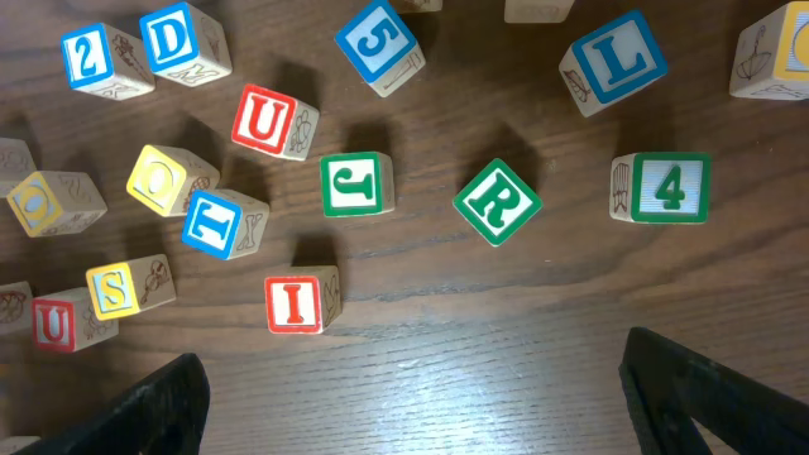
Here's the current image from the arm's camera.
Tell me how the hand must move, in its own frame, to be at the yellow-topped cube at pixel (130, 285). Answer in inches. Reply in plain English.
Move the gripper 6.0 inches to the left, 2.1 inches down and 4.7 inches forward.
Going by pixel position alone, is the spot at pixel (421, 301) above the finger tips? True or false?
True.
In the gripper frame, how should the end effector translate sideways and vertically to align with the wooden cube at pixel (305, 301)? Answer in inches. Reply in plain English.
In the gripper's frame, pointing the fingers straight at the wooden cube at pixel (305, 301) calls for a shift of 1.9 inches to the left and 2.0 inches down.
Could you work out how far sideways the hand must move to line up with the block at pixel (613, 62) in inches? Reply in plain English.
Probably 3.5 inches to the right.
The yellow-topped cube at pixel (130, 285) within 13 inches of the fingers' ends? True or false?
True.
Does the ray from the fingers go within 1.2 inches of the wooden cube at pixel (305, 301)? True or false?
False.
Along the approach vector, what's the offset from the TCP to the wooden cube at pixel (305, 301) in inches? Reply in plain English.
Still 4.0 inches.
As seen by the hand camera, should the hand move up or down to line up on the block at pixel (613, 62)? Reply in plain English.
Up, in the camera frame.
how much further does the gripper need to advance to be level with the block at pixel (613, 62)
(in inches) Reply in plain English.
The block at pixel (613, 62): 4.5 inches.
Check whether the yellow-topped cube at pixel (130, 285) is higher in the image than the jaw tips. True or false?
True.
